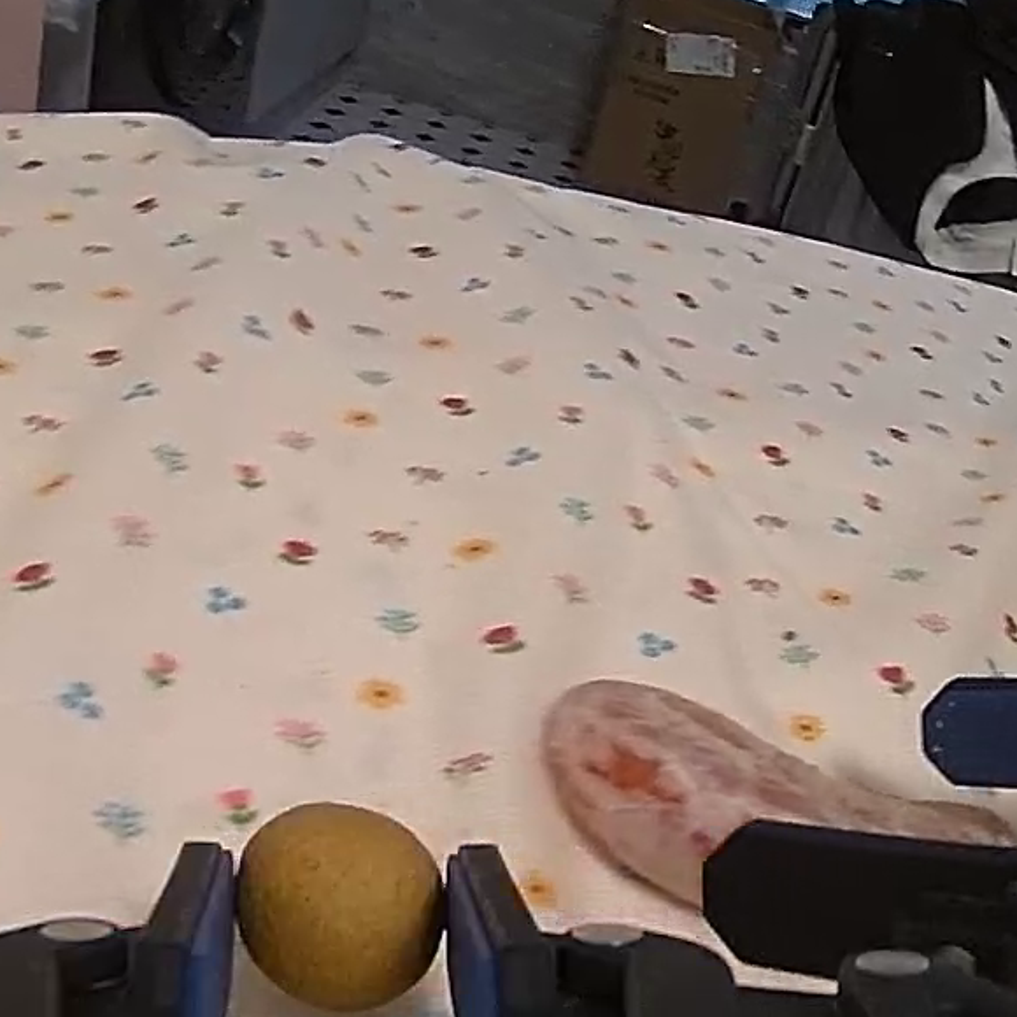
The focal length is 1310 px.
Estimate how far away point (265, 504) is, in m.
0.265
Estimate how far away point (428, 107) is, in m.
2.606
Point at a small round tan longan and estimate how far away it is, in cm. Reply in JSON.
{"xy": [335, 926], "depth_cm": 14.4}
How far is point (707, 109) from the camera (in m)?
2.227
